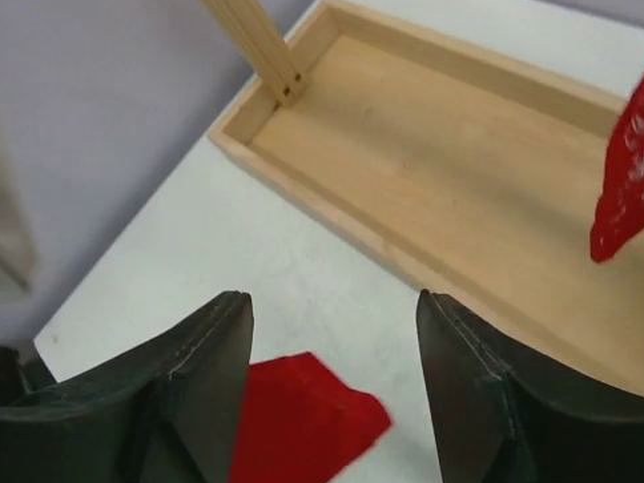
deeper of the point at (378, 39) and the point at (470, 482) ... the point at (378, 39)
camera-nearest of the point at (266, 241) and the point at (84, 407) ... the point at (84, 407)
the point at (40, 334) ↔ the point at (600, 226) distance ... 684 mm
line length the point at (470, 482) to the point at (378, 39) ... 602 mm
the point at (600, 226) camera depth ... 247 mm
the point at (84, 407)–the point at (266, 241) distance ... 539 mm
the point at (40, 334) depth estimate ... 693 mm
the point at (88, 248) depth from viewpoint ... 708 mm
